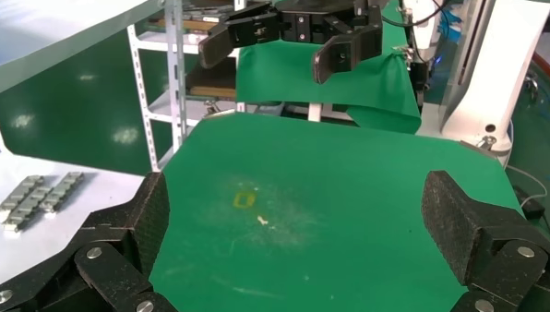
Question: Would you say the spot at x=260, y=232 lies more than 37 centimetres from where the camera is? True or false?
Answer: true

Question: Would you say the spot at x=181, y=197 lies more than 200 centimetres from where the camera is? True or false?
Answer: false

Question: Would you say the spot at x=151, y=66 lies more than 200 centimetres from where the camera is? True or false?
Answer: true

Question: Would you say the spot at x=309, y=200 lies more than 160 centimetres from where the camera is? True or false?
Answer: false

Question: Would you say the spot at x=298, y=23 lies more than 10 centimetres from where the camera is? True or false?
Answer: true

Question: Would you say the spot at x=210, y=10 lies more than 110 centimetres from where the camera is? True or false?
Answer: true

